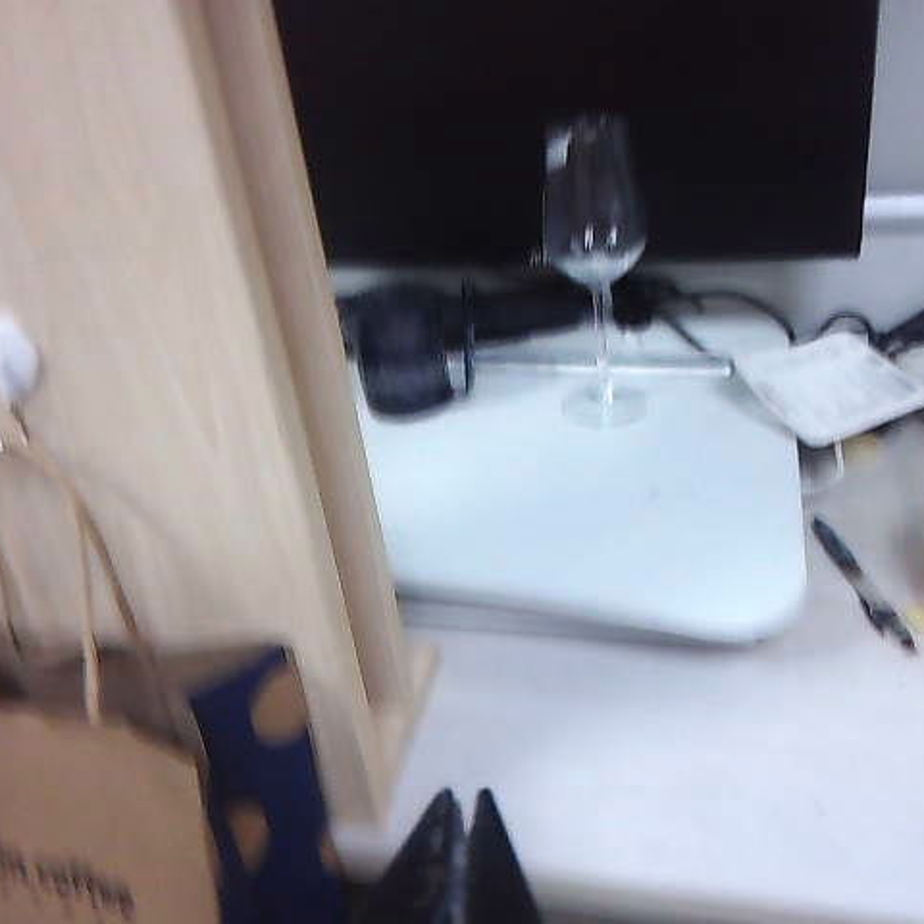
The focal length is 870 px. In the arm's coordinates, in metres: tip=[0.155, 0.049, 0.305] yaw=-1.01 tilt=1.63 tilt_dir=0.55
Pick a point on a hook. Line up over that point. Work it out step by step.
Hook: pixel (0, 351)
Going straight down, the gripper lands: below the picture
Gap right in the picture: about -0.207 m
Gap up in the picture: about 0.244 m
Picture right, in the arm's axes = (cos(yaw), sin(yaw)) = (cos(-1.01), sin(-1.01)) = (0.532, -0.847)
Picture up, in the arm's axes = (-sin(yaw), cos(yaw)) = (0.847, 0.532)
Move = gap right * picture right + gap up * picture up = -0.207 * (0.532, -0.847) + 0.244 * (0.847, 0.532) = (0.097, 0.305) m
New position = tip + move = (0.155, 0.049) + (0.097, 0.305) = (0.252, 0.354) m
Distance to move = sqrt(0.097^2 + 0.305^2) = 0.320 m
Already lined up (within 0.02 m)? 0.320 >= 0.02, so no
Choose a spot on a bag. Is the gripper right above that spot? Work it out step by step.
Bag: pixel (37, 826)
Going straight down, the gripper lands: below the picture
Gap right in the picture: about -0.226 m
Gap up in the picture: about 0.178 m
Picture right, in the arm's axes = (cos(yaw), sin(yaw)) = (cos(-1.01), sin(-1.01)) = (0.532, -0.847)
Picture up, in the arm's axes = (-sin(yaw), cos(yaw)) = (0.847, 0.532)
Move = gap right * picture right + gap up * picture up = -0.226 * (0.532, -0.847) + 0.178 * (0.847, 0.532) = (0.031, 0.286) m
New position = tip + move = (0.155, 0.049) + (0.031, 0.286) = (0.186, 0.335) m
Distance to move = sqrt(0.031^2 + 0.286^2) = 0.288 m
Lined up (within 0.02 m)? 0.288 >= 0.02, so no
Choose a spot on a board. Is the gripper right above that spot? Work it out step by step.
Board: pixel (116, 230)
Going straight down, the gripper lands: below the picture
Gap right in the picture: about -0.146 m
Gap up in the picture: about 0.241 m
Picture right, in the arm's axes = (cos(yaw), sin(yaw)) = (cos(-1.01), sin(-1.01)) = (0.532, -0.847)
Picture up, in the arm's axes = (-sin(yaw), cos(yaw)) = (0.847, 0.532)
Move = gap right * picture right + gap up * picture up = -0.146 * (0.532, -0.847) + 0.241 * (0.847, 0.532) = (0.126, 0.252) m
New position = tip + move = (0.155, 0.049) + (0.126, 0.252) = (0.281, 0.301) m
Distance to move = sqrt(0.126^2 + 0.252^2) = 0.282 m
Lined up (within 0.02 m)? 0.282 >= 0.02, so no
